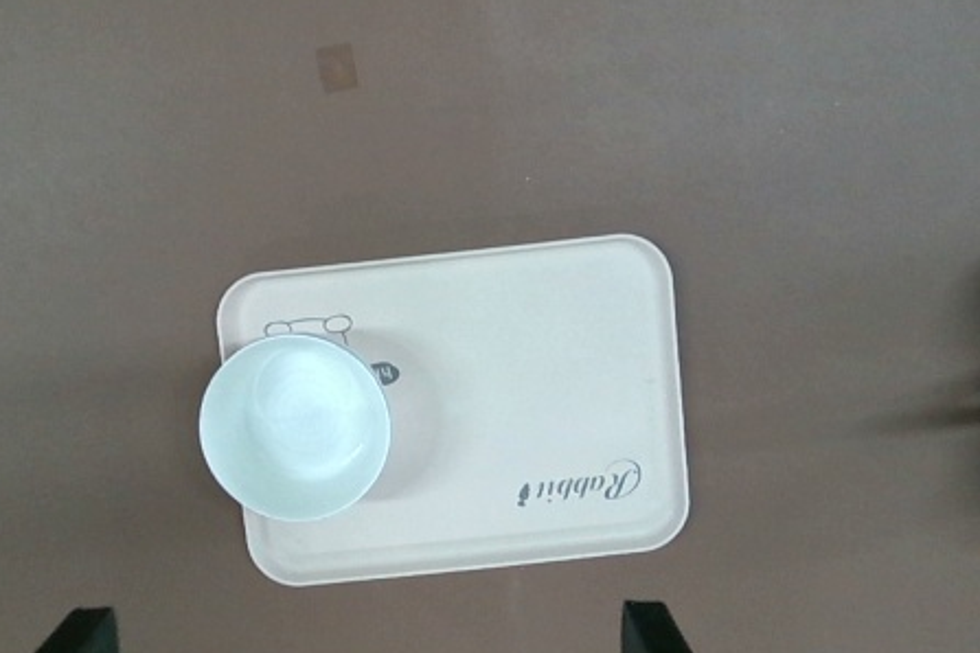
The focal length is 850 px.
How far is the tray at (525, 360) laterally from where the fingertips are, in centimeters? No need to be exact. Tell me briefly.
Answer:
Should be 8 centimetres to the right.
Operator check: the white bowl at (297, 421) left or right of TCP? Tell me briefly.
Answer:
Looks like left.
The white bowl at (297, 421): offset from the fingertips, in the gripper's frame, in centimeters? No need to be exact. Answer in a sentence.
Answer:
Move 8 centimetres to the left, 6 centimetres down and 40 centimetres forward.
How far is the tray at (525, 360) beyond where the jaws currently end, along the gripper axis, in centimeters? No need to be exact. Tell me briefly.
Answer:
It's 41 centimetres.
